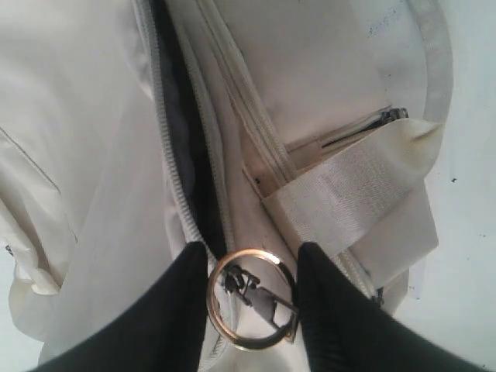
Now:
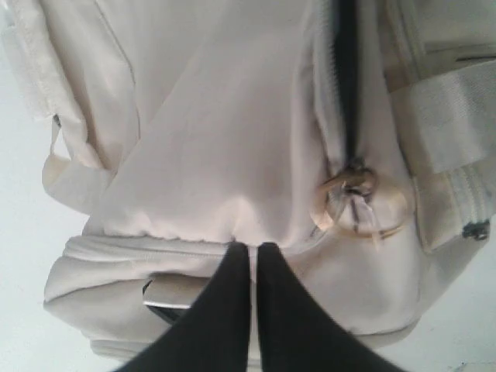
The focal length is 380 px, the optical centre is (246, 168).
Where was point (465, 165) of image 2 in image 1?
[340, 253]
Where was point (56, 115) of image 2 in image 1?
[7, 246]
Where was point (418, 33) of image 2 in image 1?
[276, 140]
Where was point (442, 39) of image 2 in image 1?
[300, 138]
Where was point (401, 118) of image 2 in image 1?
[277, 220]
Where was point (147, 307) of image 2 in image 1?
out of view
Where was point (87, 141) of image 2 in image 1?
[39, 265]
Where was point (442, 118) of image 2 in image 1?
[310, 215]
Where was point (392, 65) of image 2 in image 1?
[261, 172]
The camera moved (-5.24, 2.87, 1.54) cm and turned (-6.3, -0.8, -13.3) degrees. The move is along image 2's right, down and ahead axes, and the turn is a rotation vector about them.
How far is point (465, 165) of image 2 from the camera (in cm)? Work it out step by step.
In image 1: (340, 253)
Lens distortion: small
Without the rotation = (340, 253) rotated by (6.3, 0.8, 13.3) degrees = (327, 230)
Disparity in x = 327 - 465 = -138 px
Pixels from centre = 327 - 246 = 81 px
Depth = (focal length * move right - pixels from centre * move ahead) / disparity = (380 * (-5.24) - 81 * 1.54) / (-138) = (-1991.2 - 124.74) / (-138) = -2115.94 / (-138) = 15.3 cm
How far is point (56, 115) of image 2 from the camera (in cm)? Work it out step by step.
In image 1: (7, 246)
Lens distortion: small
Without the rotation = (7, 246) rotated by (6.3, 0.8, 13.3) degrees = (10, 148)
Disparity in x = 10 - 56 = -46 px
Pixels from centre = 10 - 246 = -236 px
Depth = (focal length * move right - pixels from centre * move ahead) / disparity = (380 * (-5.24) - (-236) * 1.54) / (-46) = (-1991.2 - (-363.44)) / (-46) = -1627.76 / (-46) = 35.4 cm
